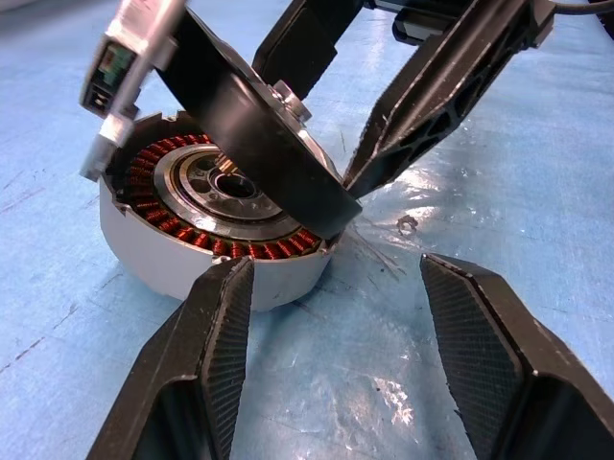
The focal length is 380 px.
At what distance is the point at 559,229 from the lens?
6.82 inches

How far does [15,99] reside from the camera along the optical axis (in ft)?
0.944

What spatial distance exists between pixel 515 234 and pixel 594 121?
0.135 metres

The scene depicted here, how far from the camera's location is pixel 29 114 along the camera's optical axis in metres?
0.269

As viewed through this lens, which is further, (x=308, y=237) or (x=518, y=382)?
(x=308, y=237)

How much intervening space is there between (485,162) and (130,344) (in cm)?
19.8

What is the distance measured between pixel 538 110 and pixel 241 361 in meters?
0.263

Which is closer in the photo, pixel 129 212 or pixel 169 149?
pixel 129 212

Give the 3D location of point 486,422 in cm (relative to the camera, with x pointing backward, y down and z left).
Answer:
(-7.0, 3.5, -3.3)

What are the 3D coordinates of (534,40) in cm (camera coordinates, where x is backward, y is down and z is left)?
(-10.7, -5.6, -6.5)

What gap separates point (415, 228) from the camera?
175mm

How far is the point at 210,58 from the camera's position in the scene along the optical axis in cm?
8.8

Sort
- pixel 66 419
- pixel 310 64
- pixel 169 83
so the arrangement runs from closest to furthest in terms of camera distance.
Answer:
pixel 169 83 < pixel 66 419 < pixel 310 64

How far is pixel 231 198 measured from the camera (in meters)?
0.130

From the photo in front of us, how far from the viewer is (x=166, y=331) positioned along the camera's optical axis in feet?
0.228

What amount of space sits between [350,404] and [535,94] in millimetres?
263

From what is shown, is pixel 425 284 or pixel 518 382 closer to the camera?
pixel 518 382

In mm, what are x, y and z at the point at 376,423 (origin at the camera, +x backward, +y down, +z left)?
(-114, 57, -21)

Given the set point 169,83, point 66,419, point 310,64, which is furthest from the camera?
point 310,64

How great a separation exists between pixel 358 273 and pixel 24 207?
17.3 cm

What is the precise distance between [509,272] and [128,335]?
15.2cm

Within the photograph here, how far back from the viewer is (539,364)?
0.199 feet

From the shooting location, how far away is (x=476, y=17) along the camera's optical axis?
0.321 ft
